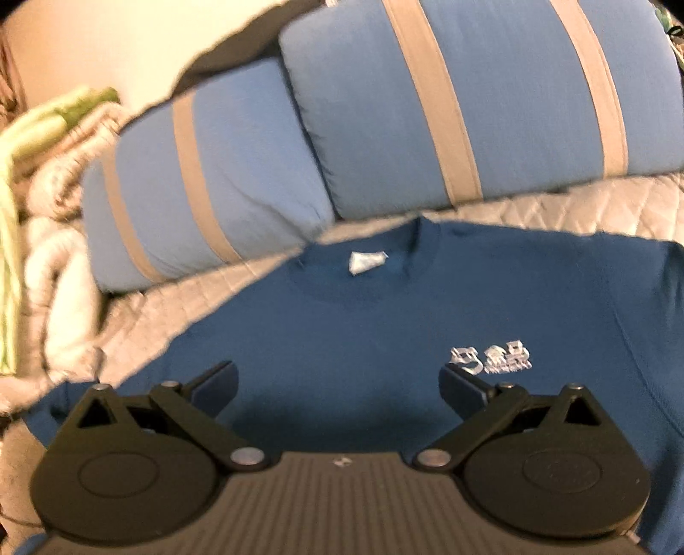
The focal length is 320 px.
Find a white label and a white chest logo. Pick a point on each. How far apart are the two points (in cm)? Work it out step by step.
White label: at (362, 263), depth ≈ 37.2 cm
White chest logo: at (502, 361), depth ≈ 21.9 cm
Difference in the image plane ≈ 13.1 cm
Depth difference = 37.2 - 21.9 = 15.3 cm
Distance = sqrt(difference in the image plane^2 + depth difference^2) = sqrt(13.1^2 + 15.3^2) = 20.1 cm
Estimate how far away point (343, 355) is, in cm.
29.7
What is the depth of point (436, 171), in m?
0.364
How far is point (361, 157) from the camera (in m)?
0.389
